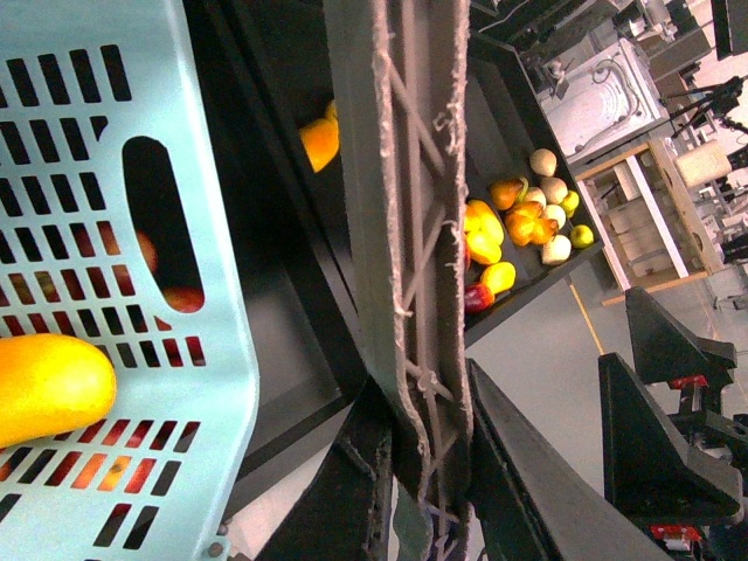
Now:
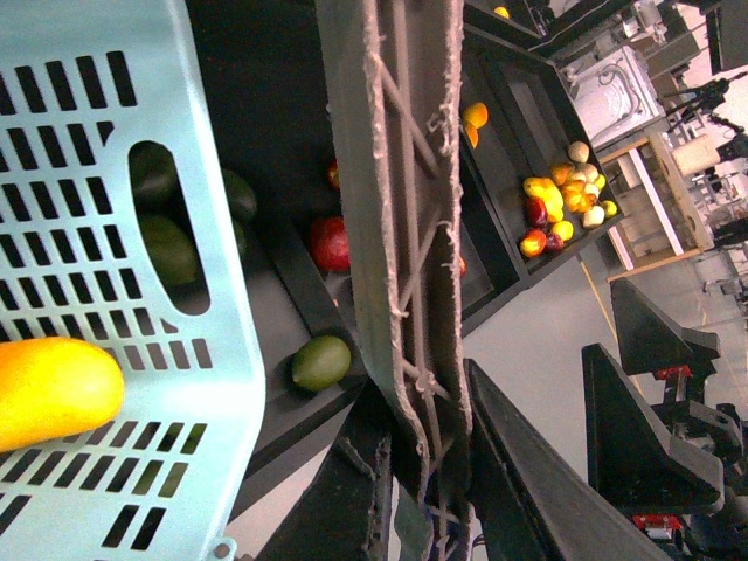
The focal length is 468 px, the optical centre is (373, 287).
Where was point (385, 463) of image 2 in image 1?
on the gripper
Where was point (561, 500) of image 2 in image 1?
on the gripper
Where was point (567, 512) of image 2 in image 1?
on the gripper
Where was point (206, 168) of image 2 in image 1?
moved
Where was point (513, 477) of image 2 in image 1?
on the gripper
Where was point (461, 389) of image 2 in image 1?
on the gripper
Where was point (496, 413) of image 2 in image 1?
on the gripper
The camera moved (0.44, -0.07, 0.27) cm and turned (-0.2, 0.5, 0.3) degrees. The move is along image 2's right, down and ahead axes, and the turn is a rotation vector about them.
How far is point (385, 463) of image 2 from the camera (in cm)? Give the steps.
Match in image 1: it moves with the camera, so can't triangulate
Depth ≈ 7.0 cm
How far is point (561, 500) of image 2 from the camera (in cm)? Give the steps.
Match in image 1: it moves with the camera, so can't triangulate
Depth ≈ 6.3 cm
